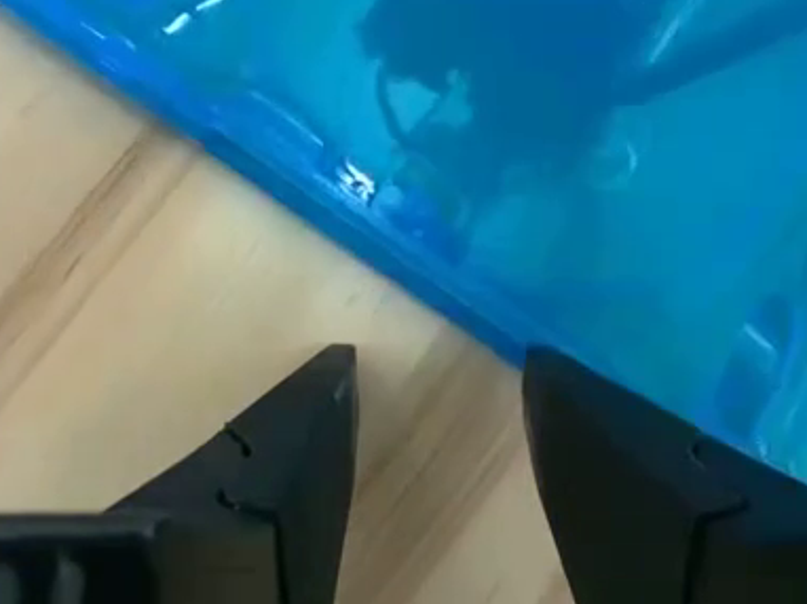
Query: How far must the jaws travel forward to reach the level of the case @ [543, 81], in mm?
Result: 27 millimetres
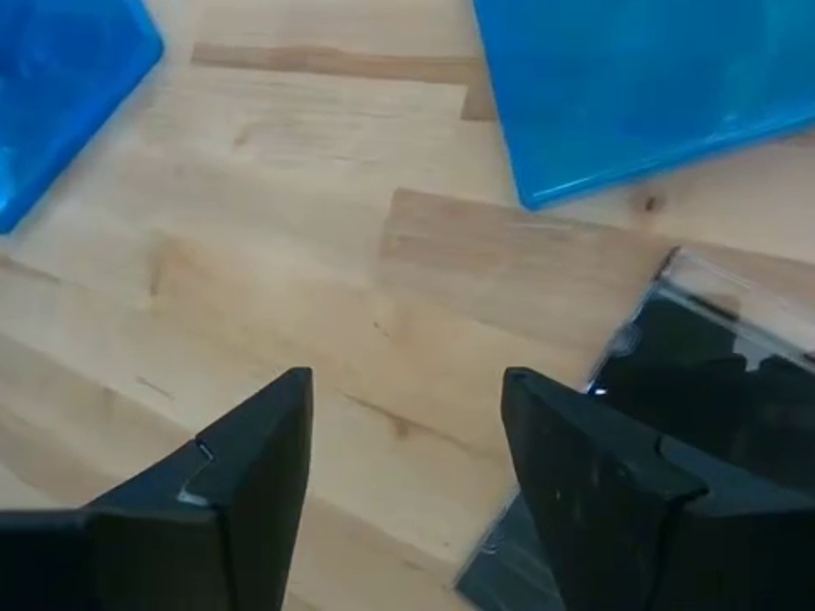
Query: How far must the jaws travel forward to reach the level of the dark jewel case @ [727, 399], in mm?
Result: 54 millimetres
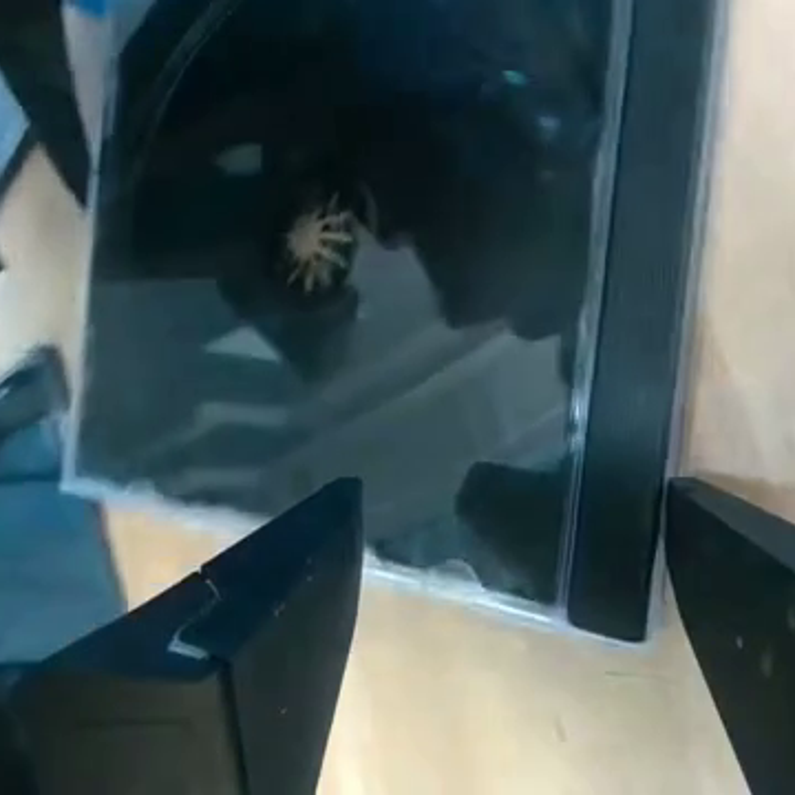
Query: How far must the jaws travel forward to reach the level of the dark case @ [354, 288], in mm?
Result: 47 millimetres
